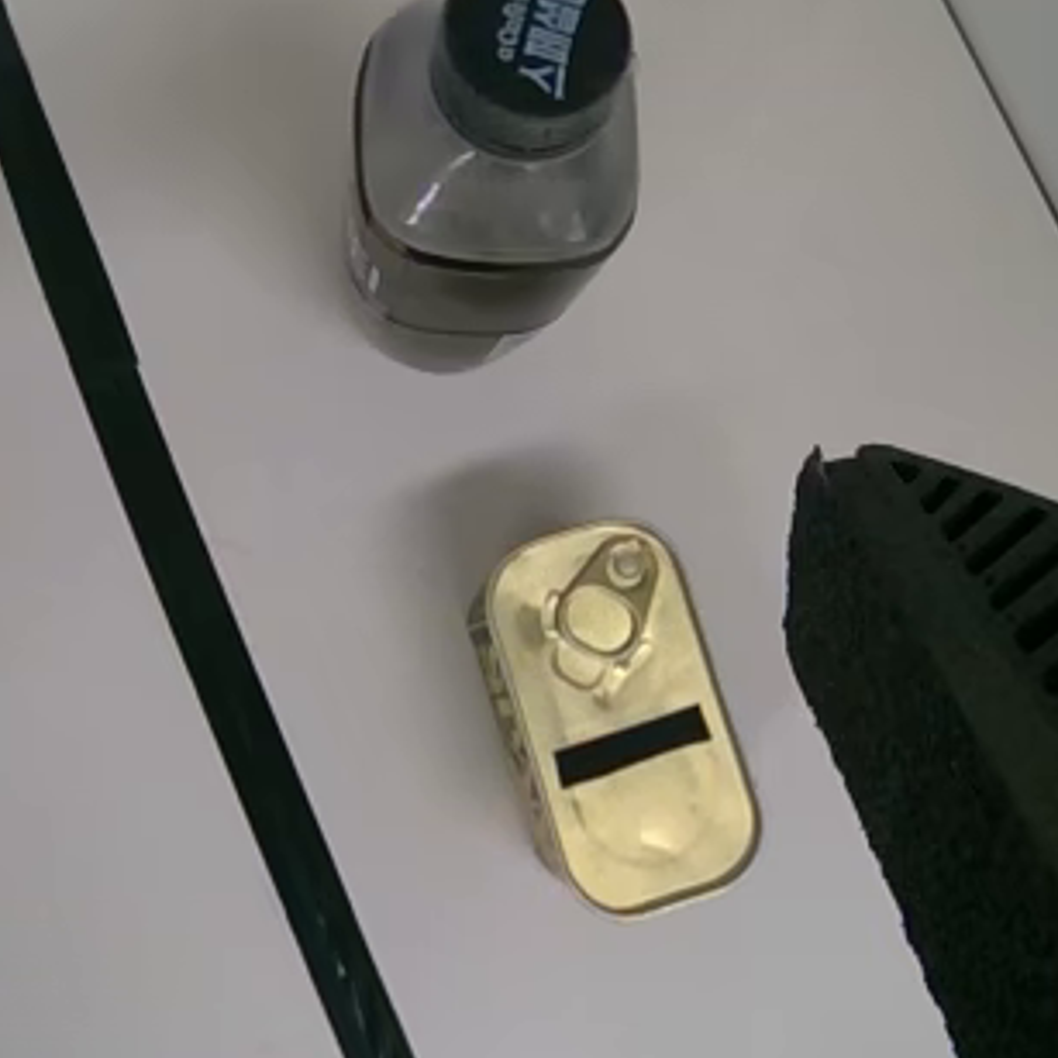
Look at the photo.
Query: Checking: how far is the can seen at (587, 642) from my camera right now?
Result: about 365 millimetres
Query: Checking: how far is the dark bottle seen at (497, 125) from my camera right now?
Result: about 272 millimetres
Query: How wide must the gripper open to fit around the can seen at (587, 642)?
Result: about 58 millimetres
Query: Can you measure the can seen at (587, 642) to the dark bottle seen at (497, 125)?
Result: about 155 millimetres
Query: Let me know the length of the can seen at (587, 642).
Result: about 99 millimetres
